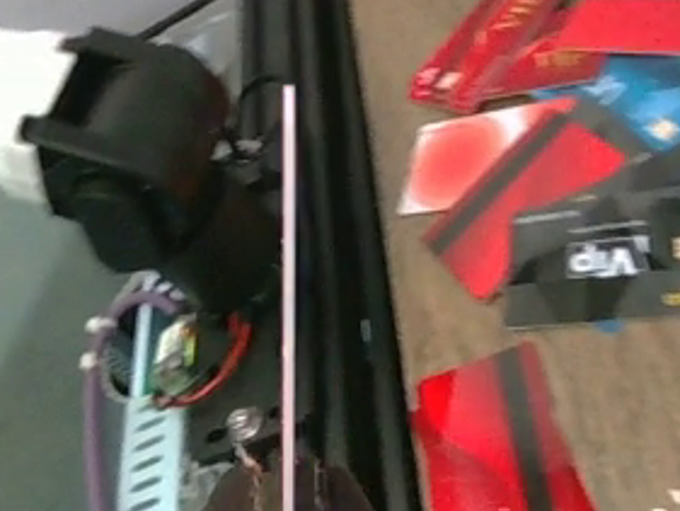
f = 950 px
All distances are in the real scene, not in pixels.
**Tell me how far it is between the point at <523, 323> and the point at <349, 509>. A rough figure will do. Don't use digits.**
thirty-two centimetres

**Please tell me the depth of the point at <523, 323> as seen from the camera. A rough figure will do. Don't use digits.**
thirty-nine centimetres

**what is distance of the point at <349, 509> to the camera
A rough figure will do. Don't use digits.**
eight centimetres

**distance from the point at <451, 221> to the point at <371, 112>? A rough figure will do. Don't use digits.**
eleven centimetres

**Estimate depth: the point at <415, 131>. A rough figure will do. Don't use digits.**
fifty centimetres

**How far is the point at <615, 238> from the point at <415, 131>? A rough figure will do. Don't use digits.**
fourteen centimetres

